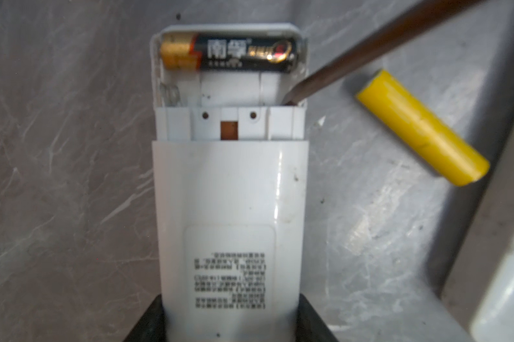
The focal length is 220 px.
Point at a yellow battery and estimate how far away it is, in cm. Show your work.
Location: (388, 100)
Endpoints: (369, 83), (478, 179)
Apparent span = √((478 - 369)² + (179 - 83)²) = 145 px
Actual span ≈ 4.4 cm
Distance from the camera = focal length × actual span / apparent span = 220 × 4.4 / 145 = 6.7 cm
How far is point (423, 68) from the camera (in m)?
0.069
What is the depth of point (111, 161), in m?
0.113
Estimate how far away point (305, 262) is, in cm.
9.7
